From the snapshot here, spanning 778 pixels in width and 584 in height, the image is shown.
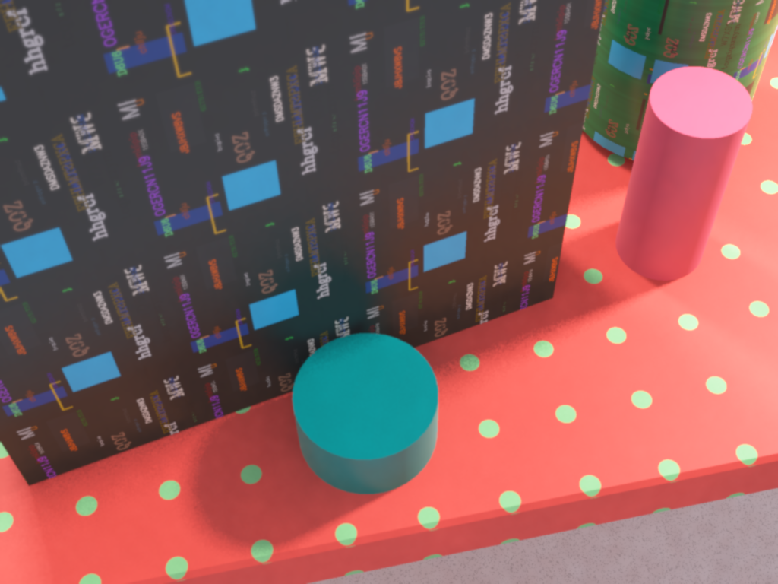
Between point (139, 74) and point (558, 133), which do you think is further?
point (558, 133)

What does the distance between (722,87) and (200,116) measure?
201mm

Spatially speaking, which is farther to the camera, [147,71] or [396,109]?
[396,109]

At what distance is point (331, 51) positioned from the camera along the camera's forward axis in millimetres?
295

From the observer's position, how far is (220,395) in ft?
1.318

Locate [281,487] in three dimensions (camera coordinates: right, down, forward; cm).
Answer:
(-3.9, 7.1, 39.7)

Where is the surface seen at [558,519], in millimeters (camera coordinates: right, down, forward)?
(63, 84, 404)

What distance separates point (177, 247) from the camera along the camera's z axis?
33.1 centimetres

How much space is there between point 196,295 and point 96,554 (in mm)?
104

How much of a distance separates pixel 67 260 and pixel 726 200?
287 millimetres

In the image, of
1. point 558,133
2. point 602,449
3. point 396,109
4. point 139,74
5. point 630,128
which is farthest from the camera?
point 630,128

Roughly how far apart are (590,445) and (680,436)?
0.034m

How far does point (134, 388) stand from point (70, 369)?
0.093 feet

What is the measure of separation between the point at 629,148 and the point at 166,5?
0.265m

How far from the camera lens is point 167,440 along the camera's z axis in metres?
0.409

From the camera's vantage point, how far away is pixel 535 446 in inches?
15.92

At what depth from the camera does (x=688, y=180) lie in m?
0.399

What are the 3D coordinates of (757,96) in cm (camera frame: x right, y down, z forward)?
(17.2, -9.1, 50.9)

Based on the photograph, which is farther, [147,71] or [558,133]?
[558,133]

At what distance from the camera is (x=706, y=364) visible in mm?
424

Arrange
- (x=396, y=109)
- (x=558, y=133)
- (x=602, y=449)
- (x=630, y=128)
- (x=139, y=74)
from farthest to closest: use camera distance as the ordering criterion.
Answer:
(x=630, y=128)
(x=602, y=449)
(x=558, y=133)
(x=396, y=109)
(x=139, y=74)

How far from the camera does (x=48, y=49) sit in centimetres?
25.9

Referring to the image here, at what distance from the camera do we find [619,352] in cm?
42.8
